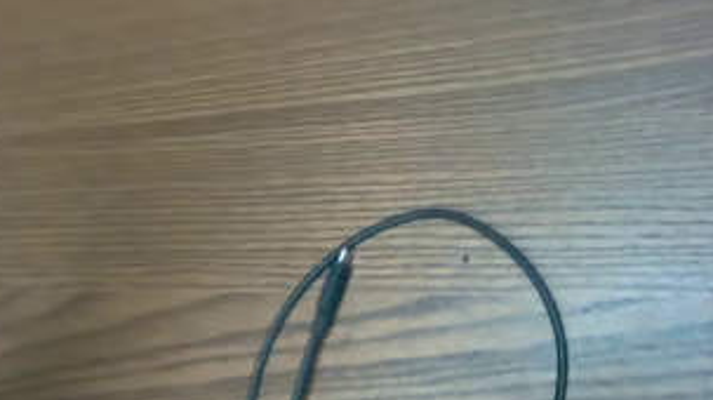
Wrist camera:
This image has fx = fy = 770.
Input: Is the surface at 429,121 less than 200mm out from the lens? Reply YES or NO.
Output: NO
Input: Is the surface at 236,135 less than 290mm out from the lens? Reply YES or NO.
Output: NO
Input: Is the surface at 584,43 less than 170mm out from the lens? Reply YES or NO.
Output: NO
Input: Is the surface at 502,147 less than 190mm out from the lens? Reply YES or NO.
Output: NO
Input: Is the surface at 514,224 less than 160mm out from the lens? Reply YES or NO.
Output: NO
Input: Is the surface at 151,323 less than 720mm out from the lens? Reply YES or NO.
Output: YES
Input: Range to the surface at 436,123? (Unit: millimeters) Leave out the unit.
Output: 351
